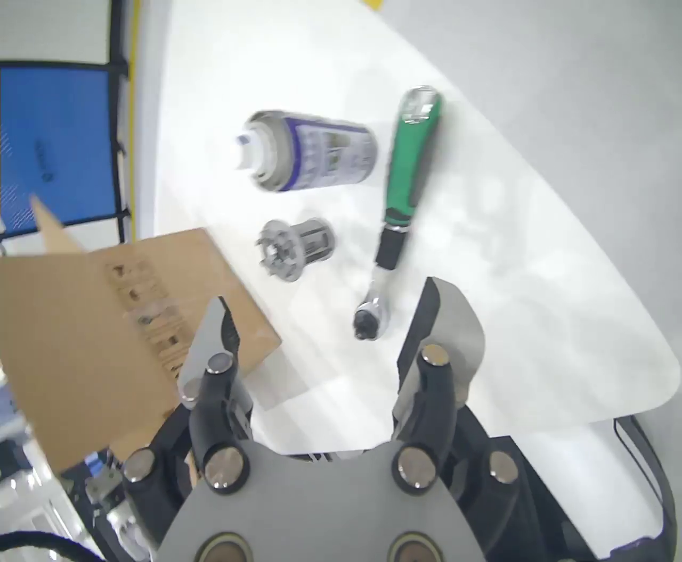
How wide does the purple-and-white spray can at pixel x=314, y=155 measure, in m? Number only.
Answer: 0.044
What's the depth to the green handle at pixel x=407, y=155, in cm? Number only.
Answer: 17.0
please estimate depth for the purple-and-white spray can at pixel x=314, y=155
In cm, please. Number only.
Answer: 15.3
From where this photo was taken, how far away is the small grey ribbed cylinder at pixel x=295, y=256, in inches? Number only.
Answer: 8.9
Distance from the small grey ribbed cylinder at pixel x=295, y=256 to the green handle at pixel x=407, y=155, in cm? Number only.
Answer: 11.9
